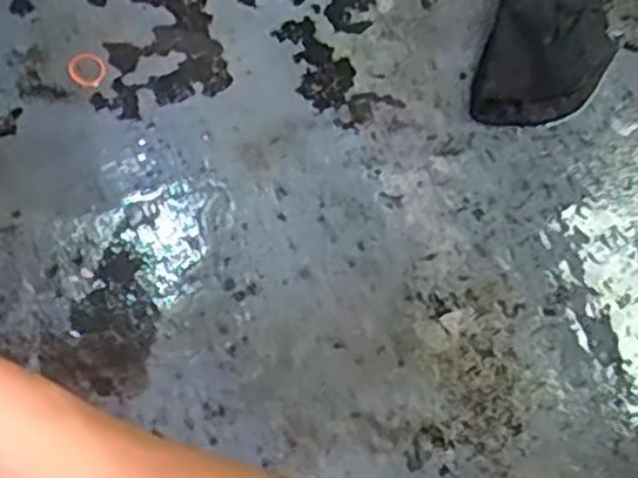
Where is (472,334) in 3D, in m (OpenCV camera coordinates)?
(0.138, 0.085, 0.737)

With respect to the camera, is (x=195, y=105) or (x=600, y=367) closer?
(x=600, y=367)

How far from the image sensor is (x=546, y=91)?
31.85 inches

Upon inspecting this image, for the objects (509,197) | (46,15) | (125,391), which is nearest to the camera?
(125,391)

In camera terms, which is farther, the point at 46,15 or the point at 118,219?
the point at 46,15

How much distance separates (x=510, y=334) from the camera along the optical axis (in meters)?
0.739

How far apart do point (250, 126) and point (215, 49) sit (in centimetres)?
9.9

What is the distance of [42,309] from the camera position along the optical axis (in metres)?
0.741

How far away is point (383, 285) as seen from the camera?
752mm

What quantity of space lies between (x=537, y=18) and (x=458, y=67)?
3.76 inches

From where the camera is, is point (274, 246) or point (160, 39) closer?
point (274, 246)

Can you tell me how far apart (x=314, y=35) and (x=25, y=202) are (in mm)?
334

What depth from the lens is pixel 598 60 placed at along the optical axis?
0.832m

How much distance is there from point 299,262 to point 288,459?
0.579ft

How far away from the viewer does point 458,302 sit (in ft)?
2.448

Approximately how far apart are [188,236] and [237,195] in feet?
0.201

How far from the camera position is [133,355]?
0.726 m

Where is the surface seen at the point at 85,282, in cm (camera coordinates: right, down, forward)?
(-21.0, 3.9, 74.9)

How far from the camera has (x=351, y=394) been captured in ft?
2.349

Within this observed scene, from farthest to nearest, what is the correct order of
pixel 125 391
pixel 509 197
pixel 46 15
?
pixel 46 15 → pixel 509 197 → pixel 125 391

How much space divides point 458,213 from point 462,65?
158 mm

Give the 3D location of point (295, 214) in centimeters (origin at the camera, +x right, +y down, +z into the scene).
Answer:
(-2.2, -2.3, 77.9)

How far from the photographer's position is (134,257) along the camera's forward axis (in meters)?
0.757
